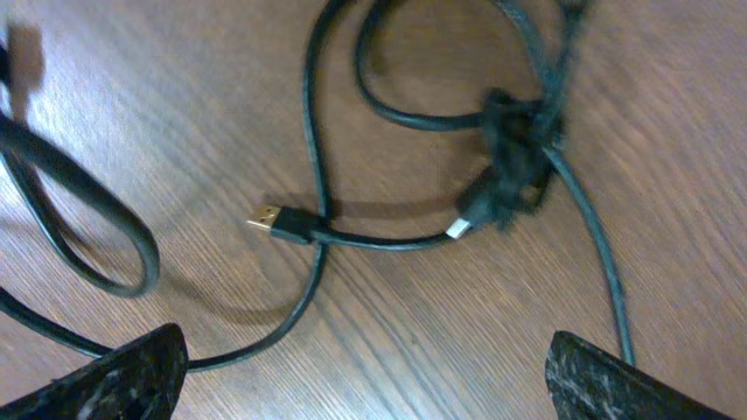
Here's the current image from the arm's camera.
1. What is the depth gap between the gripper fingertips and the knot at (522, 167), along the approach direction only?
10.0 cm
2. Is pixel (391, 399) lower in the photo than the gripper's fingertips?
Yes
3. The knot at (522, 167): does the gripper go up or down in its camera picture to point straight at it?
Up
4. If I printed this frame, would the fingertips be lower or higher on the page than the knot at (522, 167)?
Lower
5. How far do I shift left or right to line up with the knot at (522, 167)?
7.2 cm to the right
